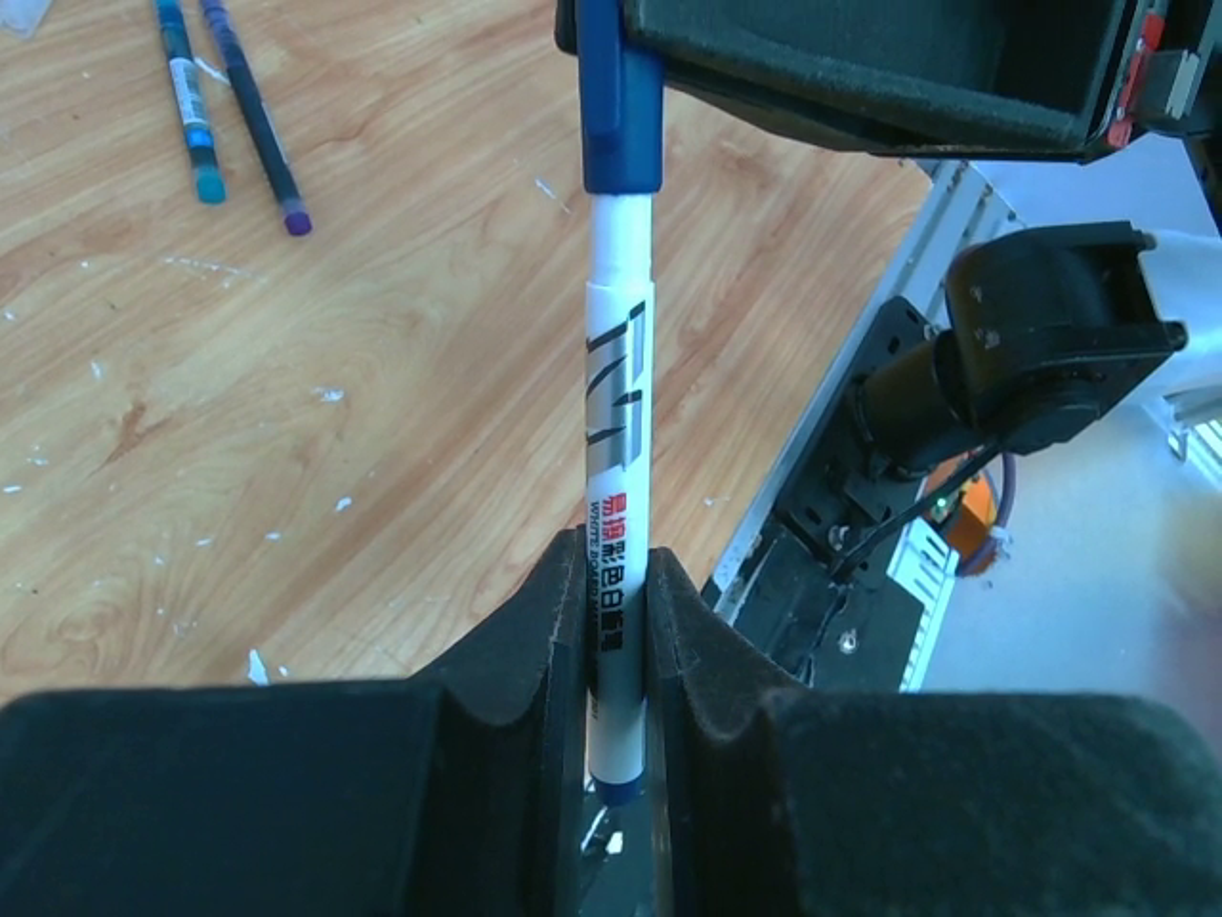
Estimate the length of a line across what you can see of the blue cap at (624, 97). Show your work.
Real span ≈ 1.0 cm
Edge pixels: (581, 97), (661, 97)
Apparent span = 661 − 581 = 80 px
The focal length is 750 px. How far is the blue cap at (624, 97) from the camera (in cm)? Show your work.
Depth = focal length × real span / apparent span = 750 × 1.0 / 80 = 9.4 cm
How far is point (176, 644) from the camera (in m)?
0.231
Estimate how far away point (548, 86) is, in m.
0.396
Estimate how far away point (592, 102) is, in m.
0.093
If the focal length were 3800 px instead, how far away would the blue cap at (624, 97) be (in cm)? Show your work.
Depth = focal length × real span / apparent span = 3800 × 1.0 / 80 = 47.5 cm
